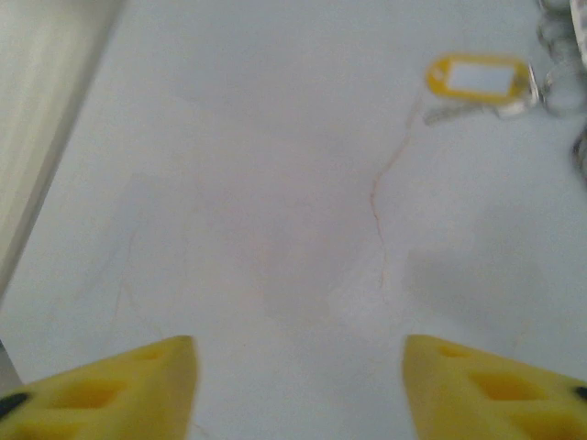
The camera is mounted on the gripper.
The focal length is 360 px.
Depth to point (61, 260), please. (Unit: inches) 14.5 inches
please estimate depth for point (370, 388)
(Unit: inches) 8.3 inches
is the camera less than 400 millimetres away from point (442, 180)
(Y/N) Y
